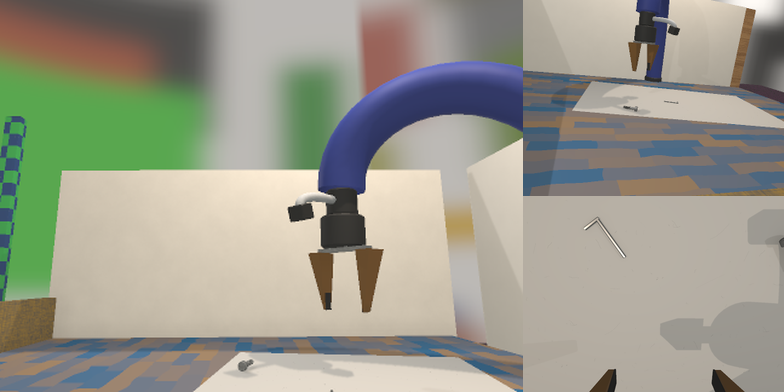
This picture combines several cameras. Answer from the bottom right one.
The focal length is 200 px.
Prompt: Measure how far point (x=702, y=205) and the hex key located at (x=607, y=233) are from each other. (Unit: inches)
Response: 4.1

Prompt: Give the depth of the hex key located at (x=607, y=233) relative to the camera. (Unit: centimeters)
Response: 21.3

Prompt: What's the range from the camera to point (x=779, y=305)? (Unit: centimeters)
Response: 23.6

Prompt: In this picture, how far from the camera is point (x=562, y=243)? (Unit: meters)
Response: 0.218

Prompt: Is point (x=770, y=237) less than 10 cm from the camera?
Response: no

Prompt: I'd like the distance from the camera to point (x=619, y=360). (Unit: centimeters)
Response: 25.3

